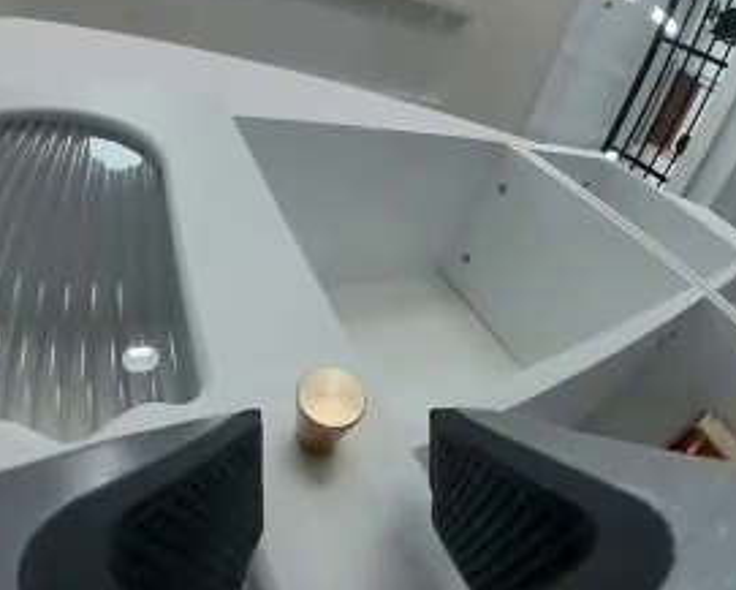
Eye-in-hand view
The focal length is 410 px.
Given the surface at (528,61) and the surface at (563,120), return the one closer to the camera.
the surface at (528,61)

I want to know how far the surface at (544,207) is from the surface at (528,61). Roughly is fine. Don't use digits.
eighteen feet

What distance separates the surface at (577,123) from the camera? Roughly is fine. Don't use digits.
eighteen feet

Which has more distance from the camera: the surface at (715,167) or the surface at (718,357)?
the surface at (715,167)

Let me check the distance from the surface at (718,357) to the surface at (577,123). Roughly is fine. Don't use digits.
twenty-one feet

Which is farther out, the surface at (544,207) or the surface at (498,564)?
the surface at (544,207)

